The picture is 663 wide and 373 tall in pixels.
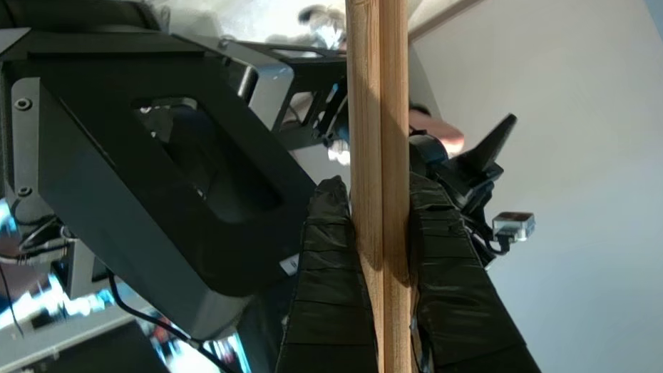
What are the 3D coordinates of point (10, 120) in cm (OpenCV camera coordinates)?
(-24.5, -5.0, 35.4)

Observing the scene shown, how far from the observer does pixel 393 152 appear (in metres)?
0.111

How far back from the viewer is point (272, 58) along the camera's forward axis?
0.517m

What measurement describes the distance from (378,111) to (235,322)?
22.7cm

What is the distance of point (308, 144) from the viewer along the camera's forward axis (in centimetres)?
67.3

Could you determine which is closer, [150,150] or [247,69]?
[150,150]

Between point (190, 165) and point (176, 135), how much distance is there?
0.030 m

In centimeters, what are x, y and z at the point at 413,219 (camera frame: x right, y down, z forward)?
(2.1, 0.8, 11.6)

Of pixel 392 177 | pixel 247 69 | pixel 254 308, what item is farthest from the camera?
pixel 247 69

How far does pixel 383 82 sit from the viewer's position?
11.1cm

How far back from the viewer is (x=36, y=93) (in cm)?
35.0

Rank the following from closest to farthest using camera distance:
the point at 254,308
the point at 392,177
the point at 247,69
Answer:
the point at 392,177, the point at 254,308, the point at 247,69

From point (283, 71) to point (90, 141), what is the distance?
0.791 feet

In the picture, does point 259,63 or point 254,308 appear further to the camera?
point 259,63

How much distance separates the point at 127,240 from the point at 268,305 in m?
0.118

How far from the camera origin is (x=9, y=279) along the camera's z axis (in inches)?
54.43

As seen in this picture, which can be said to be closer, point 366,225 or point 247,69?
point 366,225

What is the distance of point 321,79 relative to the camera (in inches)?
23.08

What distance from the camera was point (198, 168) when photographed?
1.339 ft

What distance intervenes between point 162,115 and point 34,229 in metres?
0.177

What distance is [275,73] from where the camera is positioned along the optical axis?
0.509 m

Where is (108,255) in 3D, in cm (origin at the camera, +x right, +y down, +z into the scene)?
(-17.4, 5.4, 35.6)

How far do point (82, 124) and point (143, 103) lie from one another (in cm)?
6.4
